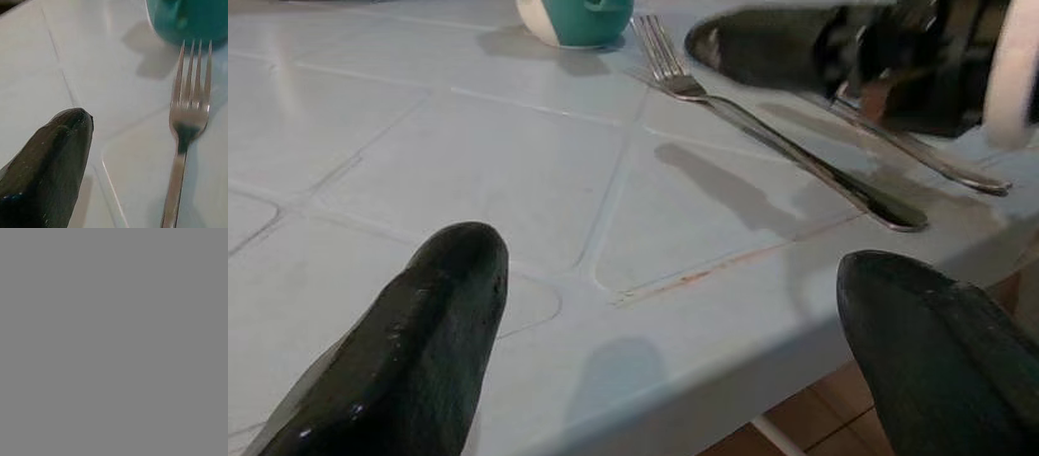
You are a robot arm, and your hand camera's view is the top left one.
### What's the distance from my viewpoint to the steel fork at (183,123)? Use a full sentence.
The steel fork at (183,123) sits 14.0 cm from the camera.

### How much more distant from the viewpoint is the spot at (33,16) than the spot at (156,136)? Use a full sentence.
The distance from the camera to the spot at (33,16) exceeds that to the spot at (156,136) by 19.4 cm.

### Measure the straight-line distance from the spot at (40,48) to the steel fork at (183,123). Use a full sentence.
The distance of the spot at (40,48) from the steel fork at (183,123) is about 17.2 cm.

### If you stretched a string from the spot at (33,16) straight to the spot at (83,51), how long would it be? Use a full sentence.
The 3D distance between the spot at (33,16) and the spot at (83,51) comes to 14.2 cm.

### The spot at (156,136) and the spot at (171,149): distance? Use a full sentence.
The straight-line distance between the spot at (156,136) and the spot at (171,149) is 1.3 cm.

